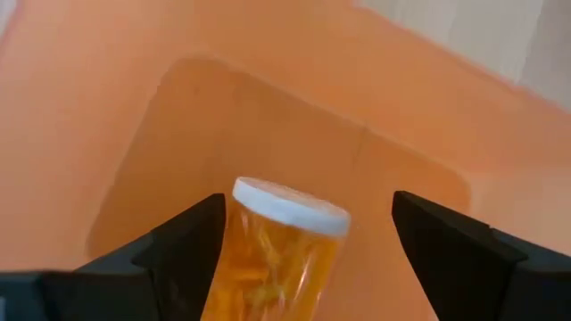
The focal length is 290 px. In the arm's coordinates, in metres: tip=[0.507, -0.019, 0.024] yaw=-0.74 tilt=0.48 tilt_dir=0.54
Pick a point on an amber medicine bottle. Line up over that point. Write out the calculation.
Amber medicine bottle: pixel (278, 250)
Spot straight below the gripper: (314, 209)
Error right in the image ≈ -0.013 m
Error up in the image ≈ -0.015 m
Image right, in the arm's axes = (cos(yaw), sin(yaw)) = (cos(-0.74), sin(-0.74)) = (0.738, -0.674)
Image up, in the arm's axes = (-sin(yaw), cos(yaw)) = (0.674, 0.738)
Move = error right * image right + error up * image up = -0.013 * (0.738, -0.674) + (-0.015) * (0.674, 0.738) = (-0.020, -0.002) m
Target = tip + move = (0.507, -0.019) + (-0.020, -0.002) = (0.487, -0.021) m
Distance to move = sqrt((-0.020)^2 + (-0.002)^2) = 0.02010 m
Lined up before moving (within 0.02 m)? 0.02010 >= 0.02, so no
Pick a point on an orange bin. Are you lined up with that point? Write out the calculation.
Orange bin: pixel (294, 134)
Spot straight below the gripper: (314, 209)
Error right in the image ≈ -0.003 m
Error up in the image ≈ 0.033 m
Image right, in the arm's axes = (cos(yaw), sin(yaw)) = (cos(-0.74), sin(-0.74)) = (0.738, -0.674)
Image up, in the arm's axes = (-sin(yaw), cos(yaw)) = (0.674, 0.738)
Move = error right * image right + error up * image up = -0.003 * (0.738, -0.674) + 0.033 * (0.674, 0.738) = (0.020, 0.026) m
Target = tip + move = (0.507, -0.019) + (0.020, 0.026) = (0.527, 0.007) m
Distance to move = sqrt(0.020^2 + 0.026^2) = 0.033 m
Lined up (within 0.02 m)? 0.033 >= 0.02, so no
